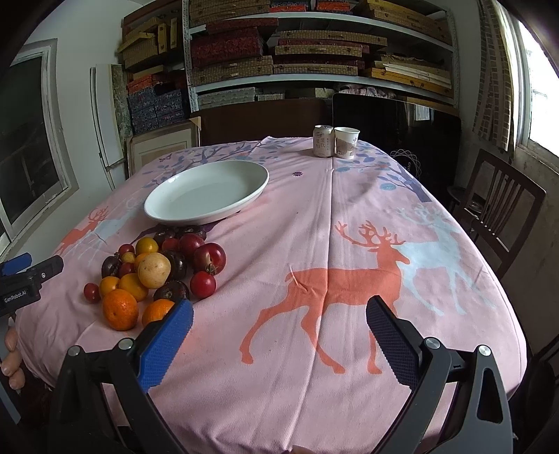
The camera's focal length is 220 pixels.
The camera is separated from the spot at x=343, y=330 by 7.2 in.
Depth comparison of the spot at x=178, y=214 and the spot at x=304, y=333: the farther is the spot at x=178, y=214.
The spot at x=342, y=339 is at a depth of 6.9 in.
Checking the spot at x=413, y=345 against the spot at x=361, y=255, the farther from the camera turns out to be the spot at x=361, y=255.
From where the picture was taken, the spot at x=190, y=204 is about 15.7 in away.
